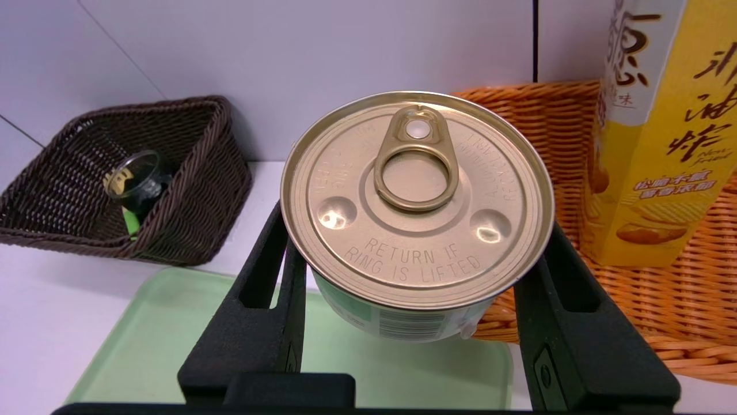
Which of the surface at (341, 197) and the surface at (92, 282) is at the greater distance from the camera? Of the surface at (341, 197) and the surface at (92, 282), the more remote from the camera is the surface at (92, 282).
what depth is the surface at (375, 257) at The distance between the camera and the surface at (375, 257) comes out to 9.0 cm.
Depth estimate for the tin at (417, 214), please. From the look of it, the tin at (417, 214) is 9.5 cm from the camera.
What's the distance from my viewpoint to the surface at (84, 45)? From the lens, the surface at (84, 45) is about 40.8 cm away.
